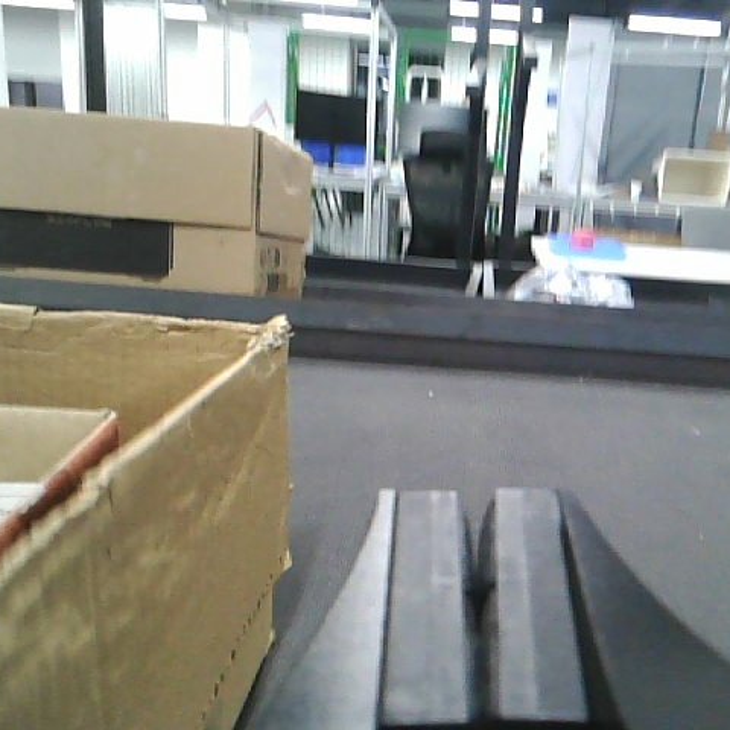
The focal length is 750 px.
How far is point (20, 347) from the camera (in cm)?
39.5
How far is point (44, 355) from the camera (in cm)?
39.7
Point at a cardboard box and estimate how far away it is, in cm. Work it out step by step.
Position in the image: (212, 175)
Endpoints: (143, 220), (154, 120)
Size in the image = sqrt((154 - 143)^2 + (220 - 120)^2) = 101 px
Actual size: about 12.6 cm
Depth = focal length * actual size / size in the image = 750 * 12.6 / 101 = 93.6 cm
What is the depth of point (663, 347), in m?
0.990
